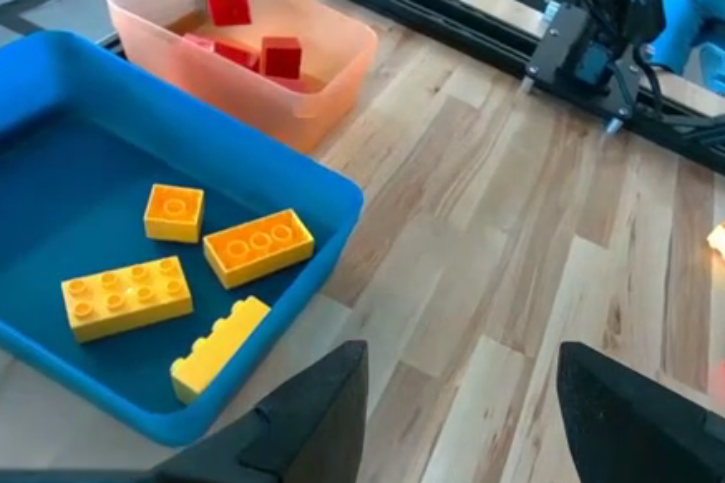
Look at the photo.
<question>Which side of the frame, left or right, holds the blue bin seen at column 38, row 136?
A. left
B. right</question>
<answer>A. left</answer>
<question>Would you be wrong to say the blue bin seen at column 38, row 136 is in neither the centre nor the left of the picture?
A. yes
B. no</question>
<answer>A. yes</answer>
